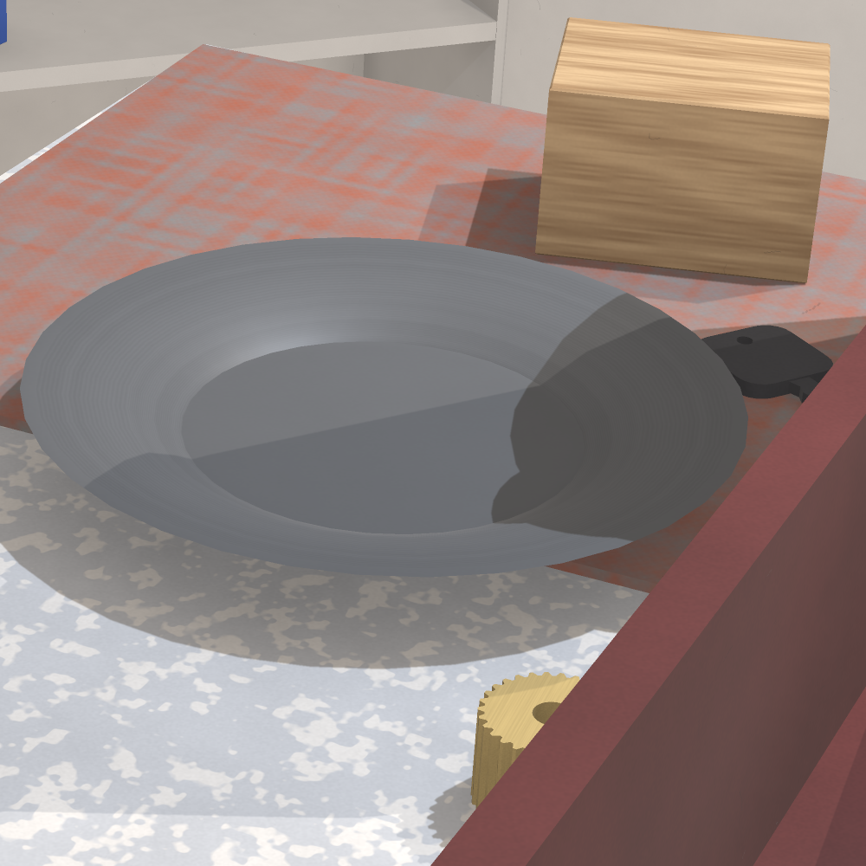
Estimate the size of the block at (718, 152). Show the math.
Real span ~ 6.6 cm
Opposite edges: (546, 134), (822, 164)
Span in pixels = sqrt((822 - 546)**2 + (164 - 134)**2) = 278 px
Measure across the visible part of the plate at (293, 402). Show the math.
Real span ~ 15.2 cm
Opposite edges: (20, 391), (747, 422)
Span in pixels = sqrt((747 - 20)**2 + (422 - 391)**2) = 728 px
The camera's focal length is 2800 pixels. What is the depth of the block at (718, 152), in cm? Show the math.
Distance from the camera = focal length * real span / span in pixels = 2800 * 6.6 / 278 = 66.5 cm
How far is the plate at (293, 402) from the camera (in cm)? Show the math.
Distance from the camera = focal length * real span / span in pixels = 2800 * 15.2 / 728 = 58.5 cm
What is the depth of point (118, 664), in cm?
52.3
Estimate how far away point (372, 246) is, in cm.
65.4
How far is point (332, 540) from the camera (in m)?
0.540
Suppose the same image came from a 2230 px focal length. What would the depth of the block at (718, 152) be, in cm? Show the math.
Distance from the camera = focal length * real span / span in pixels = 2230 * 6.6 / 278 = 52.9 cm
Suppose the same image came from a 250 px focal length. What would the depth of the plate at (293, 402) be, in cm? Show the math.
Distance from the camera = focal length * real span / span in pixels = 250 * 15.2 / 728 = 5.2 cm
